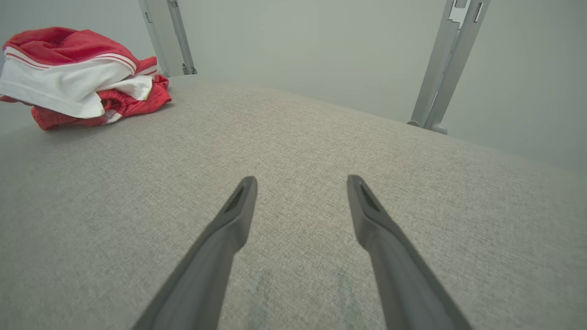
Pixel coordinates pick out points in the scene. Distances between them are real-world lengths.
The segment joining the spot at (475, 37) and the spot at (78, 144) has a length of 642 millimeters.
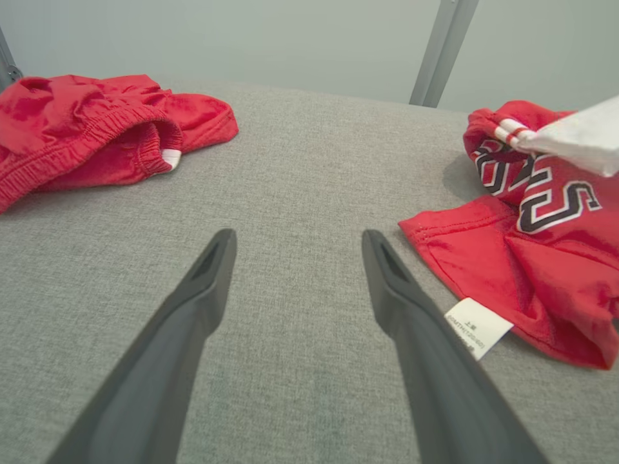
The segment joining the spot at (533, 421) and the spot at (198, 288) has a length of 164 millimeters.
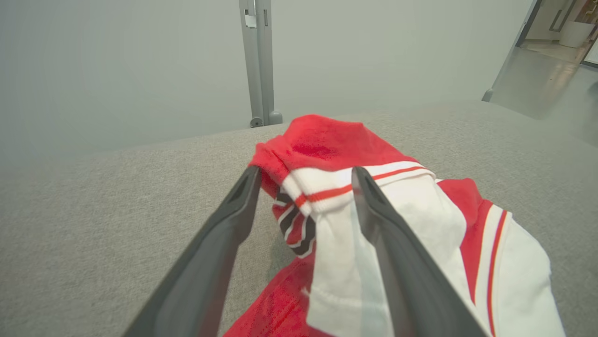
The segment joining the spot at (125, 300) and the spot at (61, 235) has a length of 86 millimeters.
